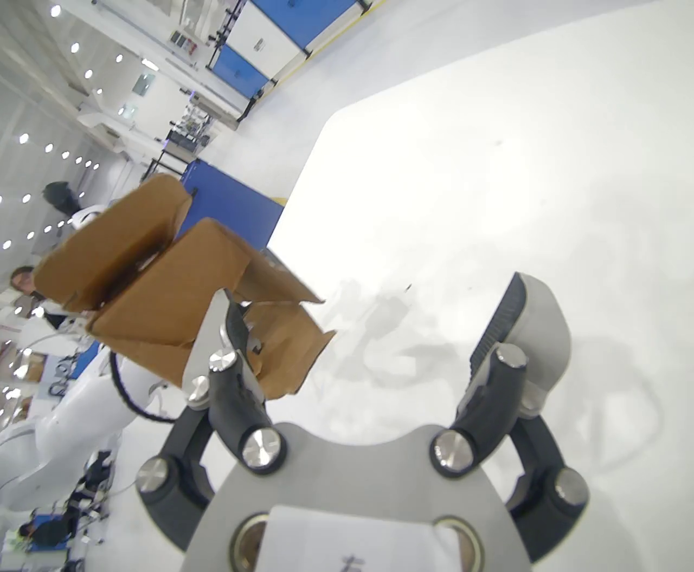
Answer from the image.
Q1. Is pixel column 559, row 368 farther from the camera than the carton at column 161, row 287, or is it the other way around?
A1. the carton at column 161, row 287

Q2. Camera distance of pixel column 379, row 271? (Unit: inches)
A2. 14.5 in

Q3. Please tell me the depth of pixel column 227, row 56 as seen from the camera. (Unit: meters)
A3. 4.030 m

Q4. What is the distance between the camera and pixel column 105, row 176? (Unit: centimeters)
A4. 463.6 cm

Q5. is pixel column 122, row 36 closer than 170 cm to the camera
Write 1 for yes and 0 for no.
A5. 0

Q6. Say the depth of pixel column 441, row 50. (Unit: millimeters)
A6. 1633 mm

